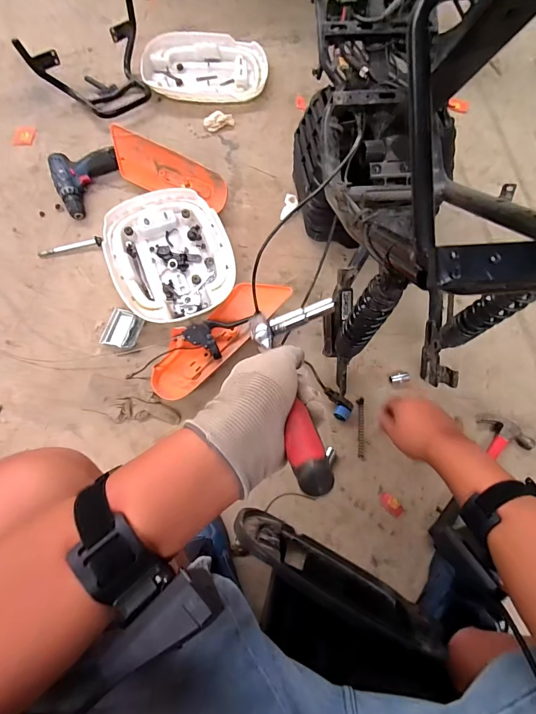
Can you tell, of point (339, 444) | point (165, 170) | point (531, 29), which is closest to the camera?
point (339, 444)

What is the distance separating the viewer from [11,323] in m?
0.818

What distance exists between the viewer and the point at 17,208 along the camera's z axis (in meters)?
0.969

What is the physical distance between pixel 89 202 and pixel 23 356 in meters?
0.445

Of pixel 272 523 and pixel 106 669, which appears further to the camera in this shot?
pixel 272 523

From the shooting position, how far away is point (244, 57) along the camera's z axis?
3.845 ft

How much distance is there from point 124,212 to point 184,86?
0.514 m

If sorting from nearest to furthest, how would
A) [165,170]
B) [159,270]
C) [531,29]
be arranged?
1. [159,270]
2. [165,170]
3. [531,29]

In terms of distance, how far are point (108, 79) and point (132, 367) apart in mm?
1025

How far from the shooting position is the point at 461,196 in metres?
0.597

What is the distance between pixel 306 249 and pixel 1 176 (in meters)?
0.871

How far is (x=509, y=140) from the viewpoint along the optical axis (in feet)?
3.643

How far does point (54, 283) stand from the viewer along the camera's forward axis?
2.842ft

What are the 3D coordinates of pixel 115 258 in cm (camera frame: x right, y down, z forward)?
(-36.0, -23.3, 85.8)

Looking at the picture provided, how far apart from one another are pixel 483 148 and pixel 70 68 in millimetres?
1319

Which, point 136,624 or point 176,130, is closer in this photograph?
point 136,624

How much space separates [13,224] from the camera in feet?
3.087

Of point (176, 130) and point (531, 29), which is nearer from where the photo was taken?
point (176, 130)

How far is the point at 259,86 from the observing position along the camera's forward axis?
114.0cm

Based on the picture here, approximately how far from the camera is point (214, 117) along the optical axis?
106.3 cm

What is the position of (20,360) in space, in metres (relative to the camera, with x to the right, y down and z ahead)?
(-0.528, 0.006, 0.777)

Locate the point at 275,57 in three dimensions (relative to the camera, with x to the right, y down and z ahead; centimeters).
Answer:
(2.4, -99.9, 121.5)

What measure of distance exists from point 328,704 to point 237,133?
1.245m
